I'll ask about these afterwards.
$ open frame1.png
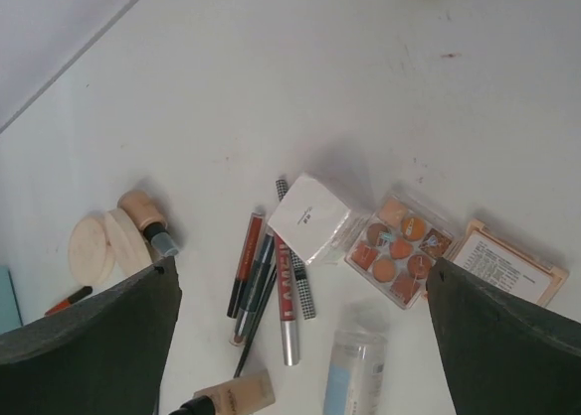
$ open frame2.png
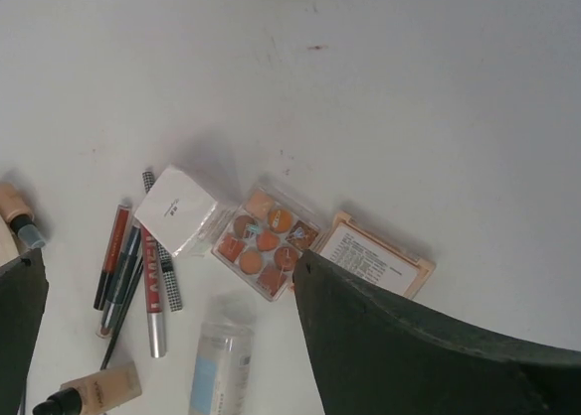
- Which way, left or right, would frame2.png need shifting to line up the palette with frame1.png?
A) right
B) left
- A
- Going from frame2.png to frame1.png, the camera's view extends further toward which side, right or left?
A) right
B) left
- B
